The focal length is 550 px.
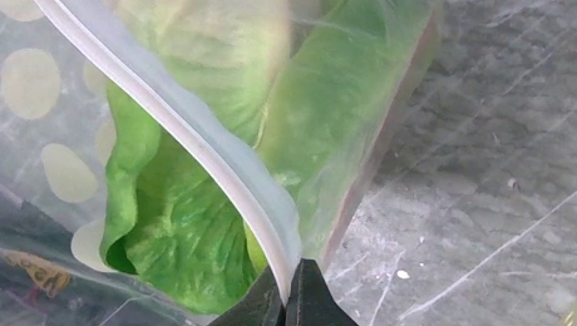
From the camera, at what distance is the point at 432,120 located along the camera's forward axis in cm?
34.8

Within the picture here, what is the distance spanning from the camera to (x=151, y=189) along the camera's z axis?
21.5cm

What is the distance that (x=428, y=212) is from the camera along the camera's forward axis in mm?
355

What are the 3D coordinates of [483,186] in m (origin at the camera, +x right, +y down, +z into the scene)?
(0.123, 0.015, 0.338)

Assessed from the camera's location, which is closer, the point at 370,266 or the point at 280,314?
the point at 280,314

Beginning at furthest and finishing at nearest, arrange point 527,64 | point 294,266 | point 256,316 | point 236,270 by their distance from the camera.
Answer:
1. point 527,64
2. point 236,270
3. point 294,266
4. point 256,316

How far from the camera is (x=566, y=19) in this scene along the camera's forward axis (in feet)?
1.012

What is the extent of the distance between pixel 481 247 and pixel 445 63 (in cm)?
11.9

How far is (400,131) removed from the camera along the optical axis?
0.358m

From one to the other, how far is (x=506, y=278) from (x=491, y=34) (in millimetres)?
153

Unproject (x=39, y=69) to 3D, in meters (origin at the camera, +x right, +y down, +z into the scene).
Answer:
(-0.220, -0.082, 0.499)

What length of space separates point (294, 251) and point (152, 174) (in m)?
0.099

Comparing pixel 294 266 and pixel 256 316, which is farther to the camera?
pixel 294 266

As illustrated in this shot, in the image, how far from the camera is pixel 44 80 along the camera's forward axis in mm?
496

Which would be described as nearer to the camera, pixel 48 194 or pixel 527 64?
pixel 527 64

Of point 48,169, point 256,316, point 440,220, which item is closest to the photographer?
point 256,316

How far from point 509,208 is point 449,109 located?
73 millimetres

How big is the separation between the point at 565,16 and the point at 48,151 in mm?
428

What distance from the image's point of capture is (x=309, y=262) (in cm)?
13.4

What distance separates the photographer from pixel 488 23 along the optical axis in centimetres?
32.7

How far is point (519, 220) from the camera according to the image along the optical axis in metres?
0.330

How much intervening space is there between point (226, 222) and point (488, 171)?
194 mm

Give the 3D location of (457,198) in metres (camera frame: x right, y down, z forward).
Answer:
(0.109, 0.023, 0.346)
